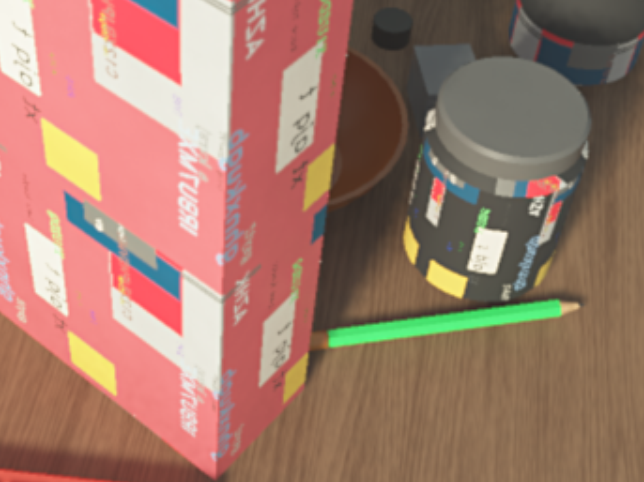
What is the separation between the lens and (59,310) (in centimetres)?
51.9

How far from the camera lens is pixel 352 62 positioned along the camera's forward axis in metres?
0.649

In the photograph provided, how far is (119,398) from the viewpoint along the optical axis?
53.4cm

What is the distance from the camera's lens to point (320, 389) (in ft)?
1.818

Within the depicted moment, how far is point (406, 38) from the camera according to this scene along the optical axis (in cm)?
70.5

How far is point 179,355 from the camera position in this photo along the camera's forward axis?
18.46 inches

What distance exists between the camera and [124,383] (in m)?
0.520

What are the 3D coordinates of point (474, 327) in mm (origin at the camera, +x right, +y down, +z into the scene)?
(72, 41, 580)

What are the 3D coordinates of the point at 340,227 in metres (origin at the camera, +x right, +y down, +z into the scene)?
(0.009, -0.007, 0.617)

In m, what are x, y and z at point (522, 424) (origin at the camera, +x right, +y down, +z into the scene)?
(0.090, 0.082, 0.551)

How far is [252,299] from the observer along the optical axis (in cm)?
44.4

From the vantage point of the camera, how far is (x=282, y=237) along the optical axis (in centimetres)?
43.6
